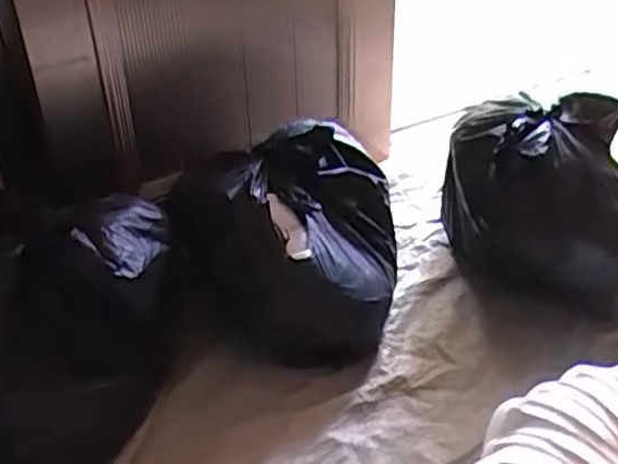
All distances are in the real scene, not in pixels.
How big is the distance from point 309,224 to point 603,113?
503 millimetres

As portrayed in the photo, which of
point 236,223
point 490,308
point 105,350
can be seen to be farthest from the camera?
point 490,308

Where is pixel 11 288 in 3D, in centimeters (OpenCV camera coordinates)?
(-37.1, 7.0, 89.9)

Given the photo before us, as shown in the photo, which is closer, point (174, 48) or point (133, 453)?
point (133, 453)

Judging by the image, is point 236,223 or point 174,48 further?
point 174,48

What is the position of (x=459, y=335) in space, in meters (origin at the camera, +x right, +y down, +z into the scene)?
(0.254, 0.175, 1.236)

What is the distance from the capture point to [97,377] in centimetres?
98.8

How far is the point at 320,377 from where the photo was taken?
1.135 meters

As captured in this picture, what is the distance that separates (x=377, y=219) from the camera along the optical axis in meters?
1.235

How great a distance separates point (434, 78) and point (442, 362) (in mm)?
830

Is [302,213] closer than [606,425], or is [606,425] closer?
[606,425]

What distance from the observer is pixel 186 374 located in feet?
3.470

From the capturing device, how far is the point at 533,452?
2.837ft

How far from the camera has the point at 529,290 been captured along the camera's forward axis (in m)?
1.185

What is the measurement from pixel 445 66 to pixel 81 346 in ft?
3.856

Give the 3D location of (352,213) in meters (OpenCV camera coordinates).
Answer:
(0.070, -0.030, 1.193)

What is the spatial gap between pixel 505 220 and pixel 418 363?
0.875 feet

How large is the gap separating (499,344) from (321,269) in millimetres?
337

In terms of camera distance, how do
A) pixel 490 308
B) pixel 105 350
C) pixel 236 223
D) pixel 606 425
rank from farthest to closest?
pixel 490 308 → pixel 236 223 → pixel 105 350 → pixel 606 425

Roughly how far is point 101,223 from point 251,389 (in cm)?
34.1

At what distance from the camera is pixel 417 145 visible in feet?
5.897

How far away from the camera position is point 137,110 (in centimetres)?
132.8

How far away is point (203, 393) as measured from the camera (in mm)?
1060
